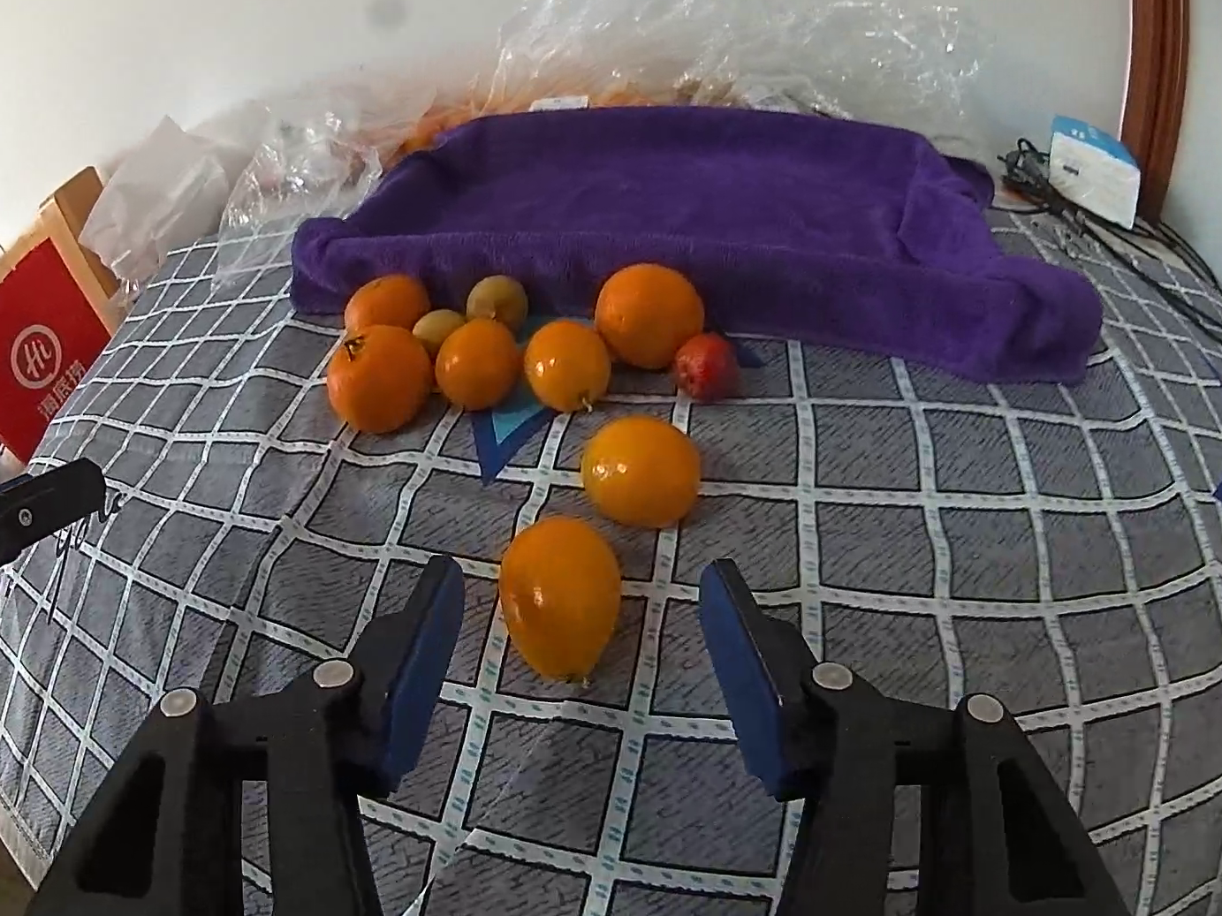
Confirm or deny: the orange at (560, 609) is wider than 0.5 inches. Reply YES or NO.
YES
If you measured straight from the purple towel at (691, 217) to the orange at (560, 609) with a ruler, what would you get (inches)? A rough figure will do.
9
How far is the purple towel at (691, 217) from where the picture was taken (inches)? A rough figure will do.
11
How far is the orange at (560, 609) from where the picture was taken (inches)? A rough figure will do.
5
